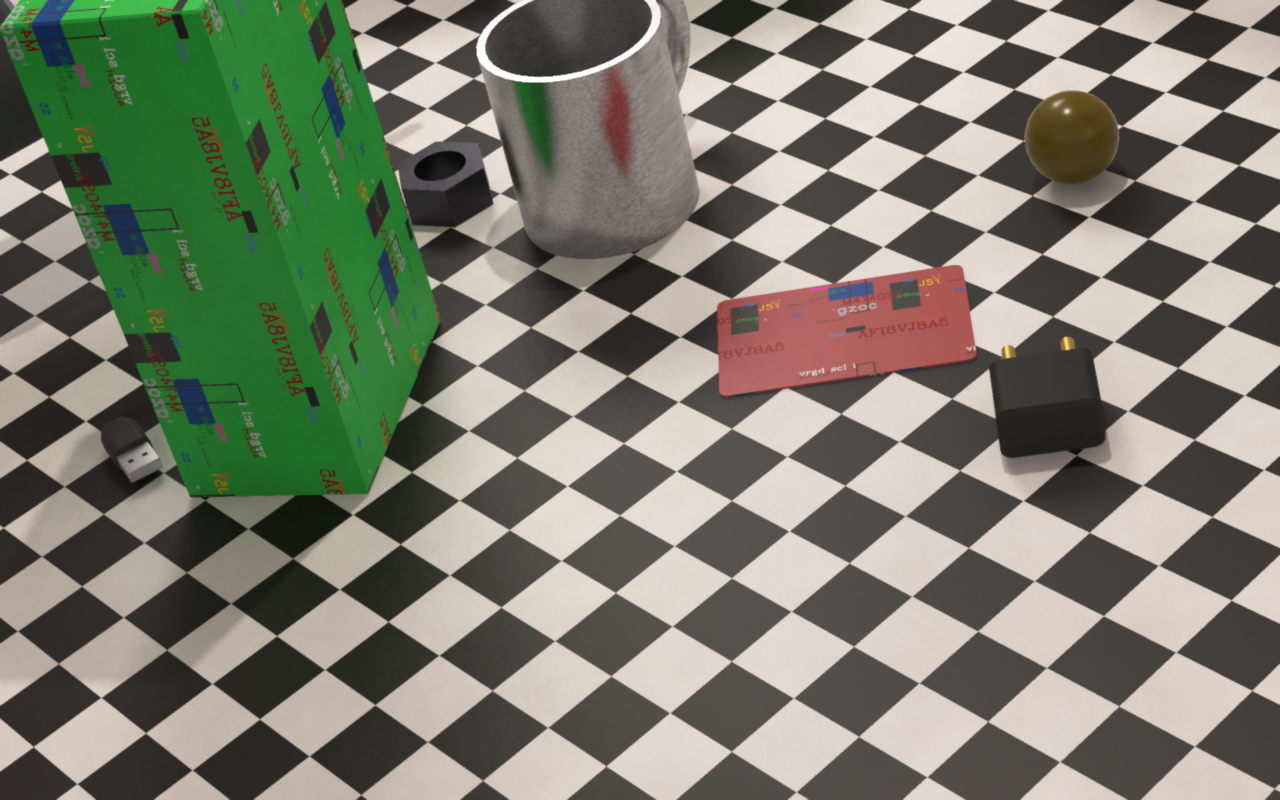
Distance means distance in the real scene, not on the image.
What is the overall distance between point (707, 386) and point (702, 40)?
9.05 inches

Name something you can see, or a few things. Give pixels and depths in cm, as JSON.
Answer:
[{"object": "charger", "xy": [1047, 401], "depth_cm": 76.2}, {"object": "card", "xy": [844, 331], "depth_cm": 84.2}]

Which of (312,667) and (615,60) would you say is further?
(615,60)

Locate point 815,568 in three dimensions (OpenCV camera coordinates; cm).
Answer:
(5.3, 5.1, 75.3)

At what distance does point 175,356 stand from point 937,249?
26.5cm

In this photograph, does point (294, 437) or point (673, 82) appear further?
point (673, 82)

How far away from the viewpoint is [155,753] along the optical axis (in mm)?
747

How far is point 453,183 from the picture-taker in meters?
0.934

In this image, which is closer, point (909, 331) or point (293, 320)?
point (293, 320)

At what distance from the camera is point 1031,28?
3.188 feet

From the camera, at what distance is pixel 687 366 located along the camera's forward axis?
33.27 inches

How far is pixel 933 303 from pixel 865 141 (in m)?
0.110

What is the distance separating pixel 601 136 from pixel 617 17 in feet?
0.201

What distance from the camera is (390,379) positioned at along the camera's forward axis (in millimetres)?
846

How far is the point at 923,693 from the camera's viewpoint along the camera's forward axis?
2.309ft

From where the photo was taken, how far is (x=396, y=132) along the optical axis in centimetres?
100.6

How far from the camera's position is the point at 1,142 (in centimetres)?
90.2

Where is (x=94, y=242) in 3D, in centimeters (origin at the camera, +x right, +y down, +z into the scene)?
(-17.0, -4.9, 77.7)
